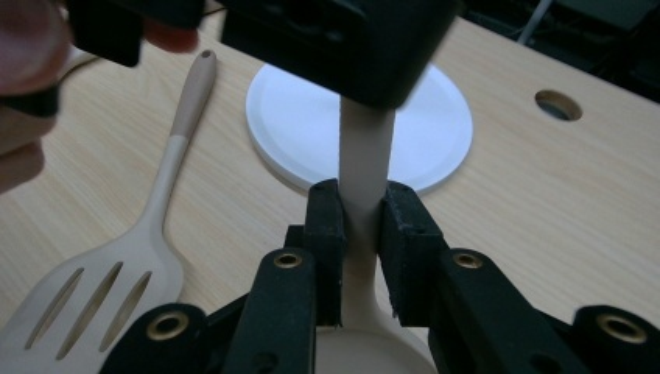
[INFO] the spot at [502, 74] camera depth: 15.0 inches
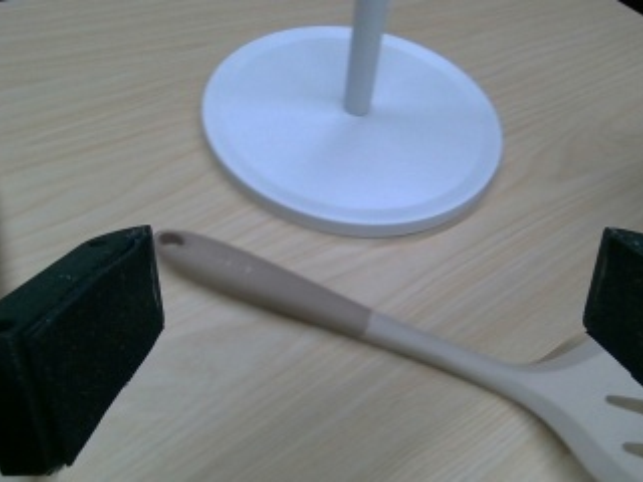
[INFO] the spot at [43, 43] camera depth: 13.3 inches
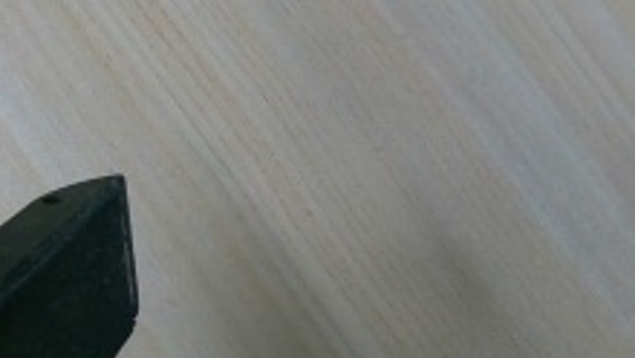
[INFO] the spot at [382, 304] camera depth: 5.3 inches
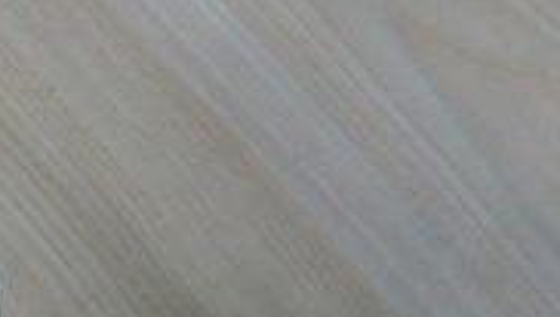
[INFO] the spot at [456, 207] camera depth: 6.4 inches
